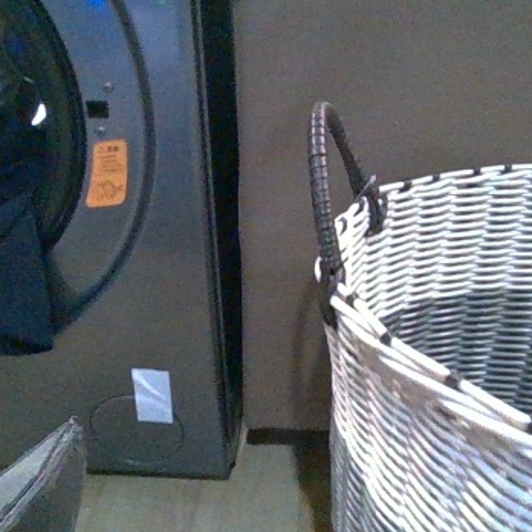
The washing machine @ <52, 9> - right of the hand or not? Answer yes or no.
no
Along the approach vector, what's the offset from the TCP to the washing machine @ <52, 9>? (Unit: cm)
I'd say 36.1 cm.
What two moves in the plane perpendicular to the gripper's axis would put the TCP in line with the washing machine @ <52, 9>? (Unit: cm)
You'd move 15.3 cm to the left and 3.6 cm up.
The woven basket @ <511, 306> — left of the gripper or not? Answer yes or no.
no
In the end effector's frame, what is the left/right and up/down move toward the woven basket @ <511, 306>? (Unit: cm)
The in-plane displacement from the gripper axis to the woven basket @ <511, 306> amounts to 18.1 cm to the right and 17.8 cm down.
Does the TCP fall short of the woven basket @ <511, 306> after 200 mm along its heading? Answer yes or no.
yes
